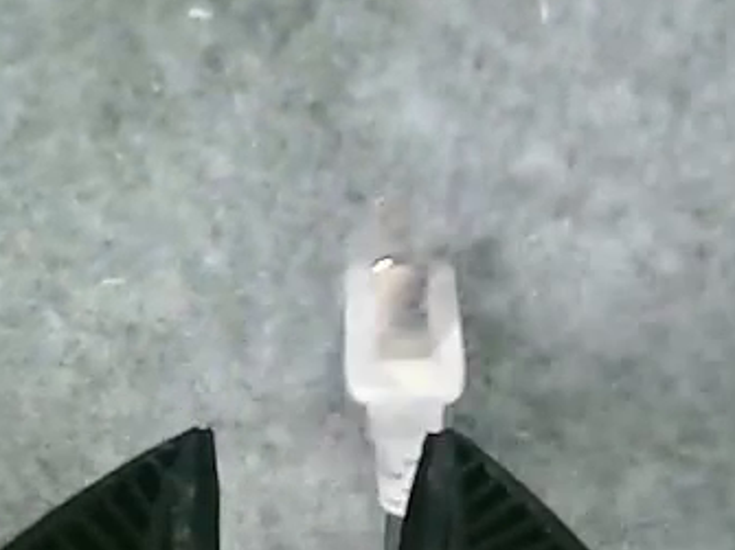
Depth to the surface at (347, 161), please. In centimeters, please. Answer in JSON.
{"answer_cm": 12.7}
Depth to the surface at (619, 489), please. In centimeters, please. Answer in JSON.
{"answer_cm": 15.4}
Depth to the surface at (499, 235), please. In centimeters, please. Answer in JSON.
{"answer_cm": 13.1}
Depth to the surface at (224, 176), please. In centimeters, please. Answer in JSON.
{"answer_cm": 13.0}
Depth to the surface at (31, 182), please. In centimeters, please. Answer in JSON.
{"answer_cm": 13.4}
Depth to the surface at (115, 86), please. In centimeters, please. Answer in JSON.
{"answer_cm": 12.5}
